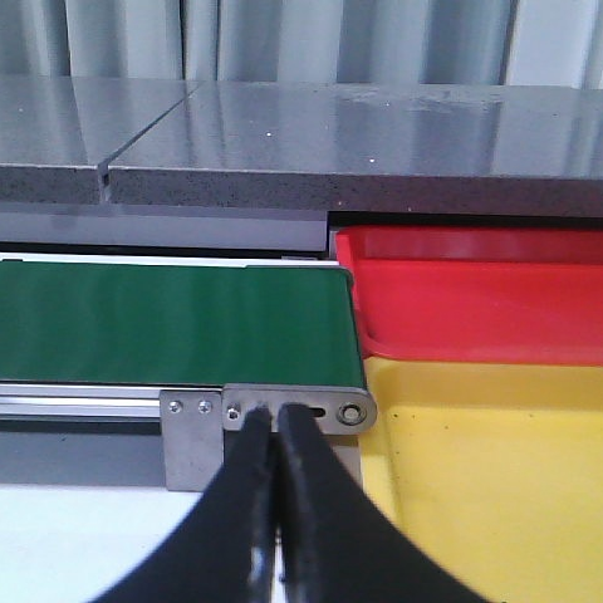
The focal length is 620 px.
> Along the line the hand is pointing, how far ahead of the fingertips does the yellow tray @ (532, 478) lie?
0.201 metres more.
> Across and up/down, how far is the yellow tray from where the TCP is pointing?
About 0.144 metres right and 0.159 metres down.
